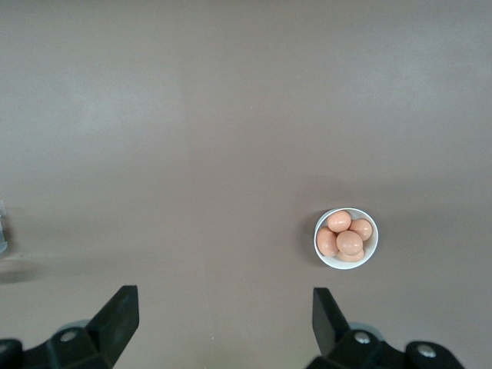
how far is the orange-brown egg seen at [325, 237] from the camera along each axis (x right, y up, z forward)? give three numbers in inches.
[5.6, -3.8, 21.5]
